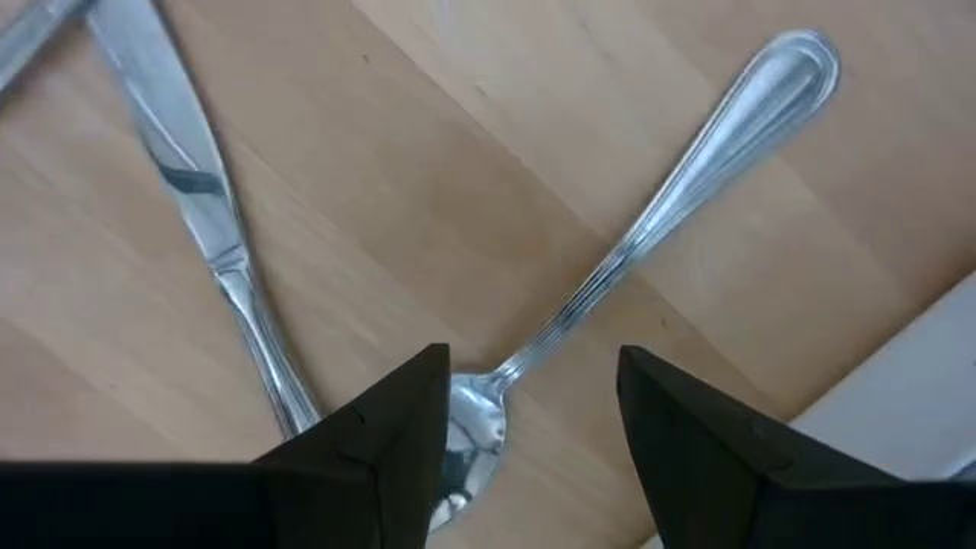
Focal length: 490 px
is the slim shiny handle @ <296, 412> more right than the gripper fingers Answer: no
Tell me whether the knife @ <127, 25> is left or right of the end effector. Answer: left
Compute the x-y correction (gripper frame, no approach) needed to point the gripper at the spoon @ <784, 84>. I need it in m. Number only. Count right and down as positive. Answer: [0.06, -0.06]
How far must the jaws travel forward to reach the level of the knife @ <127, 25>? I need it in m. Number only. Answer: 0.04
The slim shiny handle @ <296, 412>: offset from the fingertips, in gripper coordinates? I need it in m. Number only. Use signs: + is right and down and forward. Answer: [-0.07, 0.04, 0.03]
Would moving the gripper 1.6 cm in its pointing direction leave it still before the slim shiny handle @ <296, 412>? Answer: yes
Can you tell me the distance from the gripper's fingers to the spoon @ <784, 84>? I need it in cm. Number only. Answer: 9
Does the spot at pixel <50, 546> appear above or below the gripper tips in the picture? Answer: below
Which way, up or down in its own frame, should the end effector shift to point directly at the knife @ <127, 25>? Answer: up
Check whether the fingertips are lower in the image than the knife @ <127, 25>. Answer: yes
